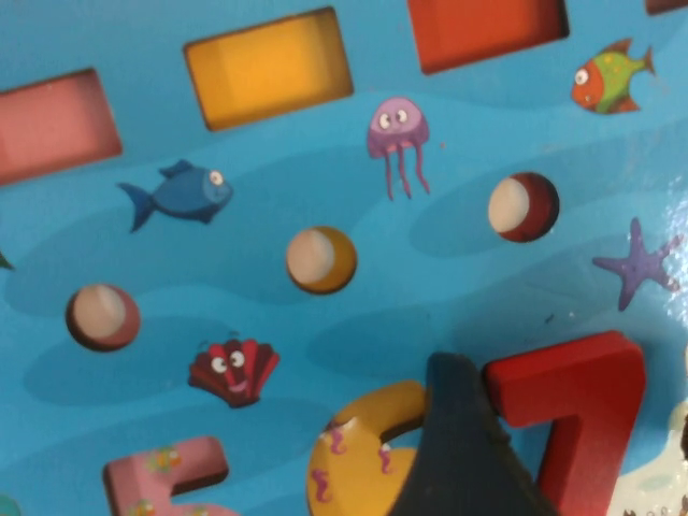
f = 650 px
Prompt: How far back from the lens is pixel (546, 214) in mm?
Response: around 113 millimeters

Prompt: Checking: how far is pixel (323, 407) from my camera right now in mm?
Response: around 117 millimeters

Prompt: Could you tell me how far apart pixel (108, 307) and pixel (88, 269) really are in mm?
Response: around 8 millimeters

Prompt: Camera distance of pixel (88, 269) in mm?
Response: around 108 millimeters

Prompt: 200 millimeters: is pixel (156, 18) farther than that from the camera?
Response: no

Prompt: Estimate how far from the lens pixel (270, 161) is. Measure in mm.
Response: around 106 millimeters

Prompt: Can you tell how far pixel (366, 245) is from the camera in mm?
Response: around 110 millimeters

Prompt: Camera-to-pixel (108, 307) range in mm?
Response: around 112 millimeters

